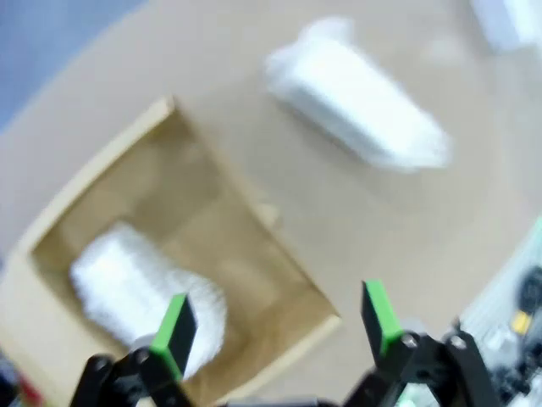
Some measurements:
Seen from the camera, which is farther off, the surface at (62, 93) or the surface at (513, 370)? The surface at (513, 370).
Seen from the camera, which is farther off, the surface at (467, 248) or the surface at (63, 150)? The surface at (467, 248).
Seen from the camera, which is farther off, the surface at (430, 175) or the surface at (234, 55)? The surface at (430, 175).
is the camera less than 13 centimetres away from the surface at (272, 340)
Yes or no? No.
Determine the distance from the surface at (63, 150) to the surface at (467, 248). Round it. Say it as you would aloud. Fifty-four centimetres.
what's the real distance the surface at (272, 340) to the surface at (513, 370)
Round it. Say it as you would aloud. Ninety-five centimetres.
